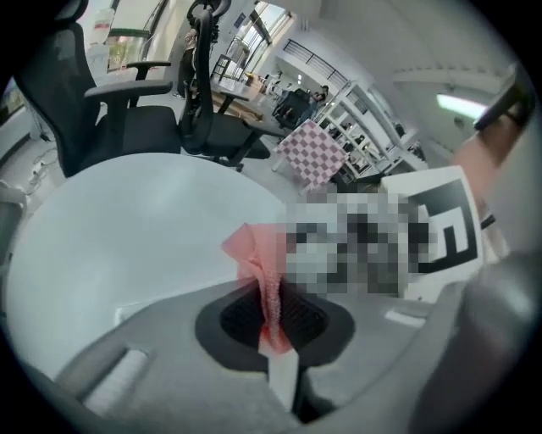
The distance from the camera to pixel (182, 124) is 19.9 in.
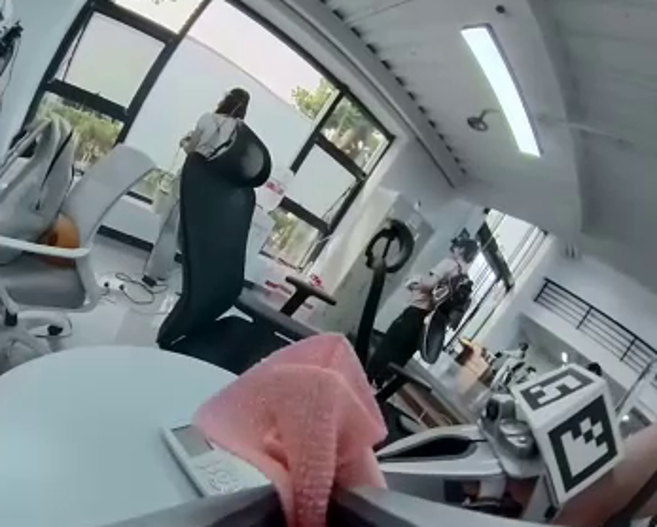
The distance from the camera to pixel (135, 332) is 56.1 in.
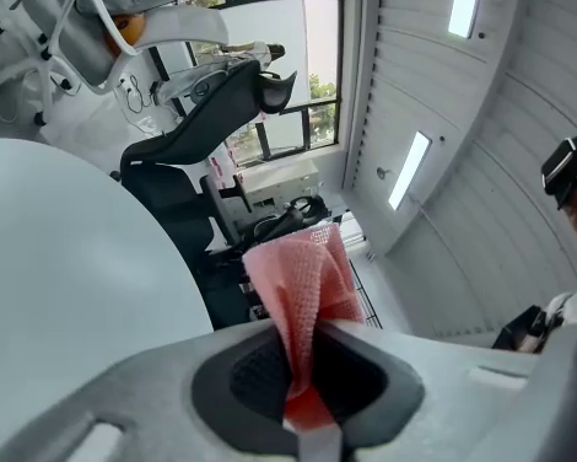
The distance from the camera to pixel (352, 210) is 175.0 in.
